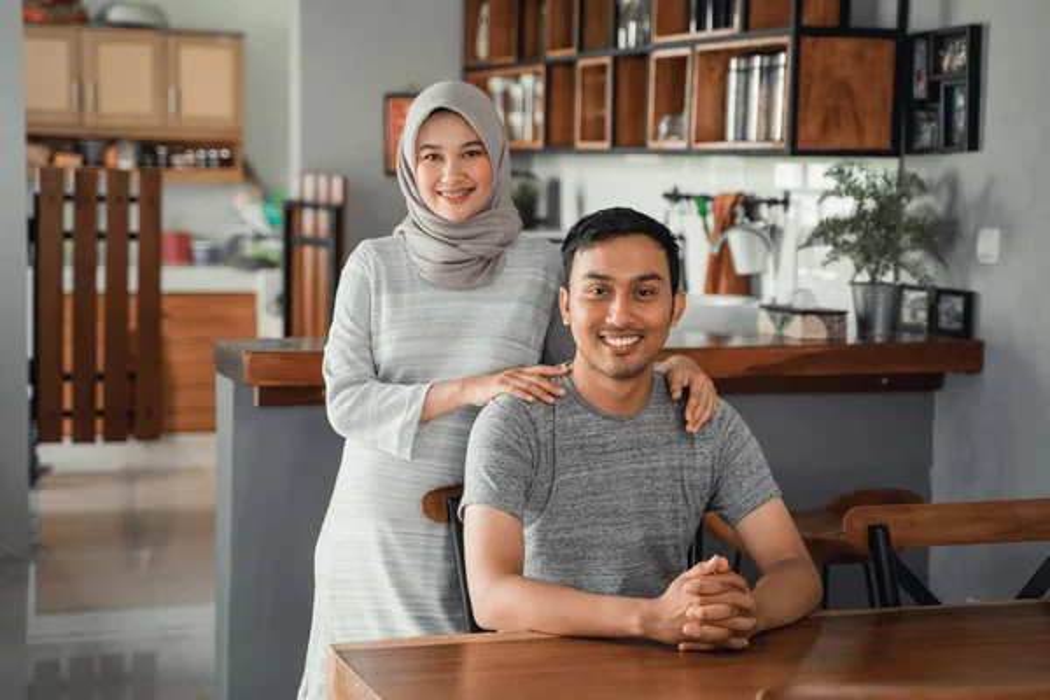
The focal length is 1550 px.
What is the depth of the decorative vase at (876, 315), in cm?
427.7
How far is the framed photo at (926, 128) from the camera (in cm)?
441.6
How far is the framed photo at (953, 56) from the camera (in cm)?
426.6
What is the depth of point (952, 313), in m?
4.270
